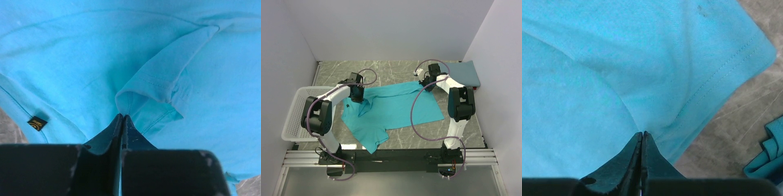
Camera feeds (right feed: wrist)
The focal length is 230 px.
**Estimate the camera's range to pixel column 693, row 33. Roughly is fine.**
0.15 m

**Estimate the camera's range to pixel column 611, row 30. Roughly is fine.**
0.14 m

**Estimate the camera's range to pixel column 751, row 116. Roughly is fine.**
0.19 m

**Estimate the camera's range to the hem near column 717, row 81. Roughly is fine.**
0.17 m

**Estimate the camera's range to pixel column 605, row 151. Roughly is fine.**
0.17 m

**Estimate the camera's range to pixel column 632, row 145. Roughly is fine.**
0.12 m

